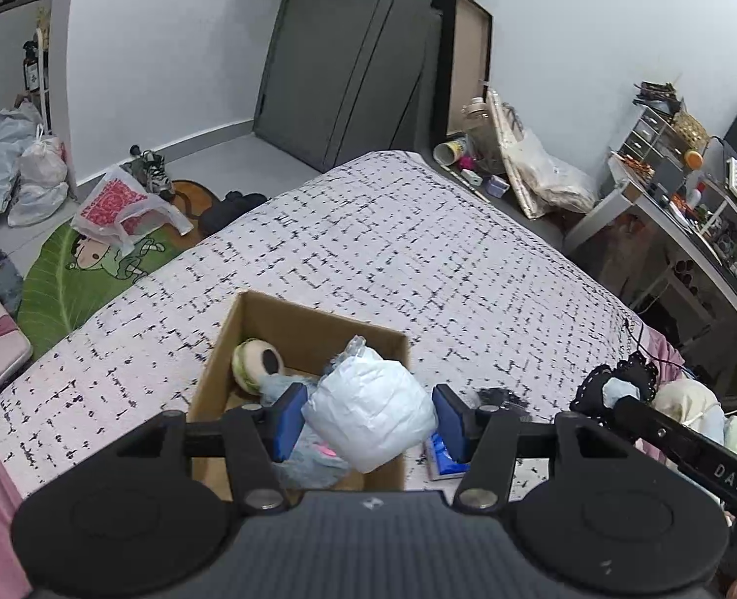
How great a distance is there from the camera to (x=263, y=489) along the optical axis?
0.062 metres

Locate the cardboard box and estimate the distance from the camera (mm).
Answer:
[326, 330], 334 mm

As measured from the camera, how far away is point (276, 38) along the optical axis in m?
1.311

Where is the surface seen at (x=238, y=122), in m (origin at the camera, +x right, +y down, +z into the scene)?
(-0.622, -0.846, 1.531)

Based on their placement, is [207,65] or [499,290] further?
[207,65]

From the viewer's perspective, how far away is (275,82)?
57.25 inches

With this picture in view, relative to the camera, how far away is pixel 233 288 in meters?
0.423

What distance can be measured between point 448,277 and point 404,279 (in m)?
0.083

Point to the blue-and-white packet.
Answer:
(440, 456)

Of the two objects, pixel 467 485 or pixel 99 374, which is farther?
pixel 99 374

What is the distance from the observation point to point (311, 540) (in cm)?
4.9

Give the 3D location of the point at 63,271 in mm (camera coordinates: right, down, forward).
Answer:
(-923, -87, 822)

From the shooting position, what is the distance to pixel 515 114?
883mm

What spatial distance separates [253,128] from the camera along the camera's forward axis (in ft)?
5.379

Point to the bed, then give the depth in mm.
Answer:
(385, 251), 543 mm

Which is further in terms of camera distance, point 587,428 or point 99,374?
point 99,374

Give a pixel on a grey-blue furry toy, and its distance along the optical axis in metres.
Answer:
[311, 460], 0.262 metres

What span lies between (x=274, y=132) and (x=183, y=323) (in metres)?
1.512

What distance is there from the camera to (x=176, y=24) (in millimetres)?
885

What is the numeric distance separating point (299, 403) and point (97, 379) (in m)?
0.296

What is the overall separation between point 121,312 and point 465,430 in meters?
0.388
